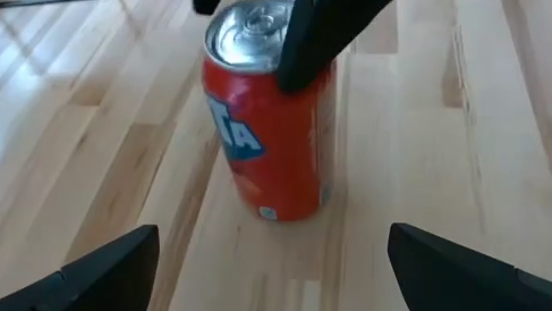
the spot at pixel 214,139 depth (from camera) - 12 inches
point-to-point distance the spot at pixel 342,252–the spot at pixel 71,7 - 18 inches
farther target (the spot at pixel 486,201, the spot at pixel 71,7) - the spot at pixel 71,7
